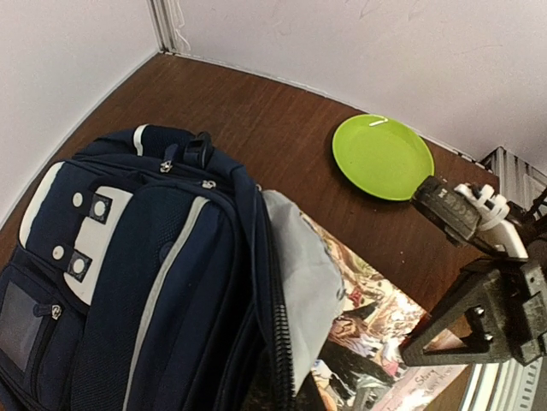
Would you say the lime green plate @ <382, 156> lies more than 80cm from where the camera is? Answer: no
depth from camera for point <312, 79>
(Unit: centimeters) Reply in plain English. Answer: 51.0cm or so.
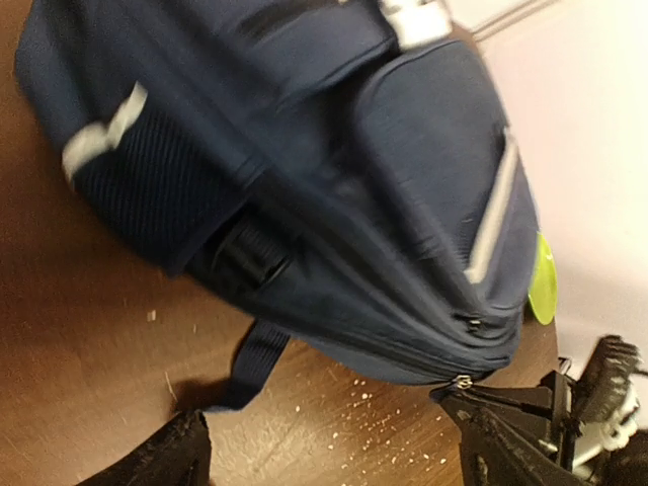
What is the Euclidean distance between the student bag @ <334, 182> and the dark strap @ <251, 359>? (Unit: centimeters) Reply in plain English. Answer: Best guess: 13.0cm.
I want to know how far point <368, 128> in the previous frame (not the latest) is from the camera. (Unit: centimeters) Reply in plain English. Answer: 40.4cm or so.
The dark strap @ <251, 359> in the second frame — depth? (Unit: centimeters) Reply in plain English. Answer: It's about 20.7cm away.
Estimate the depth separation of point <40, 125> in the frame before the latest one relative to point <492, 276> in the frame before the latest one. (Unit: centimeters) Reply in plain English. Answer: Estimated 21.1cm.
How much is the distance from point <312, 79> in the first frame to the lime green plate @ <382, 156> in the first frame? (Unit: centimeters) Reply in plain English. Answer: I get 23.3cm.
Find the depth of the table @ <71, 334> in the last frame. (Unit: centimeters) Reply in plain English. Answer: It's 14.7cm away.
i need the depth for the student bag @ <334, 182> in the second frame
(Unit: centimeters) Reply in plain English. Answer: Close to 13.7cm.
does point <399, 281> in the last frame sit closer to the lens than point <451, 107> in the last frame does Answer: yes
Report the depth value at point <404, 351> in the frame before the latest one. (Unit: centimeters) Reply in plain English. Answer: About 17.7cm from the camera.
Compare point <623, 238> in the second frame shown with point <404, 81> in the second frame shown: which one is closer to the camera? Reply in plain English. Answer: I'd say point <404, 81> in the second frame shown.
